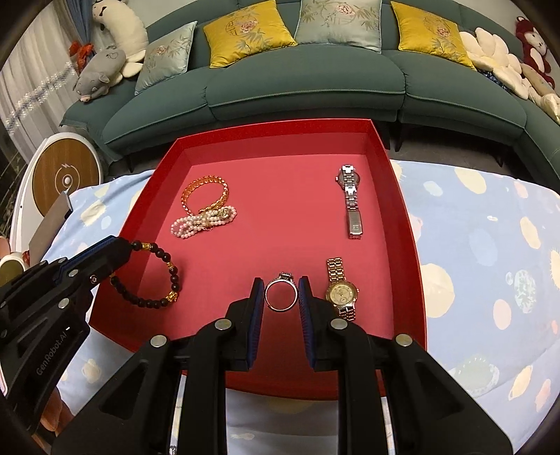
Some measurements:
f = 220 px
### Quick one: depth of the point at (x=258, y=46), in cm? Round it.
72 centimeters.

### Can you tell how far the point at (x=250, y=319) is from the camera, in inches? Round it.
3 inches.

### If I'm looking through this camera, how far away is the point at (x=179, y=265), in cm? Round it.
19 centimeters.

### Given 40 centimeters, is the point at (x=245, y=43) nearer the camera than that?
No.

